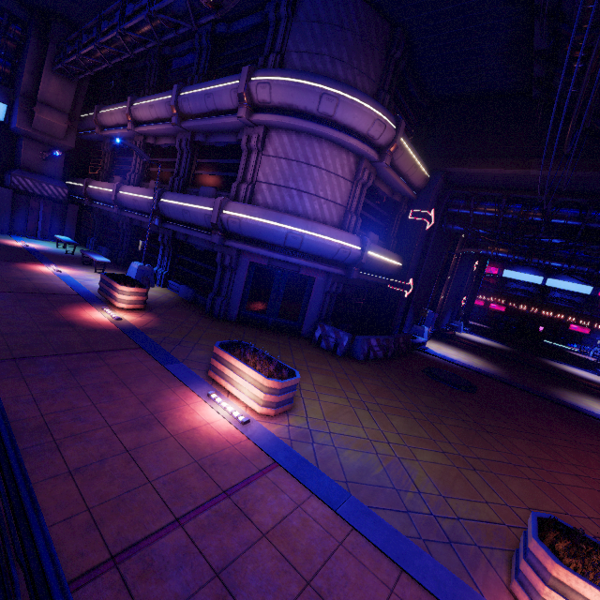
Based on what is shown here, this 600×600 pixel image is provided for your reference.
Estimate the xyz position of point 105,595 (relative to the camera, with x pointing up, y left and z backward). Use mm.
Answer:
(-2681, 1763, -2719)

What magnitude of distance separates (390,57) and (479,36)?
3.18 metres

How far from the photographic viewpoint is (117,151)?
2039 cm

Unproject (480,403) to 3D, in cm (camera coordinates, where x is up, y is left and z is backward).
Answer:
(-360, -626, -1041)

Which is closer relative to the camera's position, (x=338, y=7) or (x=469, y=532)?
(x=469, y=532)

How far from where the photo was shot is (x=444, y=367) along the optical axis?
1420 cm

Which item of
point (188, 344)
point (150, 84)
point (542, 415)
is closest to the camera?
point (188, 344)

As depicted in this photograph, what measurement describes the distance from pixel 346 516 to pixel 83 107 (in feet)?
101

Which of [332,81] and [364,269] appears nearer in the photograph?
[332,81]

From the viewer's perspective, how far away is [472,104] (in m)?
14.4

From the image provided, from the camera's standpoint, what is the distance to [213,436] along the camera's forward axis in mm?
5207

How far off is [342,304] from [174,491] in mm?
11868

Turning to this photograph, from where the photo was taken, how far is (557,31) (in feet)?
29.2

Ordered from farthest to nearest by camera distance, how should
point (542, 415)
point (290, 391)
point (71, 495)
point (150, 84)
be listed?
point (150, 84) > point (542, 415) > point (290, 391) > point (71, 495)

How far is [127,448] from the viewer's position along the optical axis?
4453mm

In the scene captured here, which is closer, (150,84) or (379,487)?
(379,487)

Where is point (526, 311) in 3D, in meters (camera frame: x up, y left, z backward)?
(-2.08, -40.23, -53.31)

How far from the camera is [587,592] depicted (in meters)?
3.16

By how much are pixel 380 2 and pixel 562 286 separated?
43.6 meters

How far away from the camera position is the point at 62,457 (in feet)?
13.2

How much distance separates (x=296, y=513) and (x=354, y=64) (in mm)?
13469

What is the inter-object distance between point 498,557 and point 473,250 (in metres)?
15.9

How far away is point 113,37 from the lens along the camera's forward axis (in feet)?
42.0
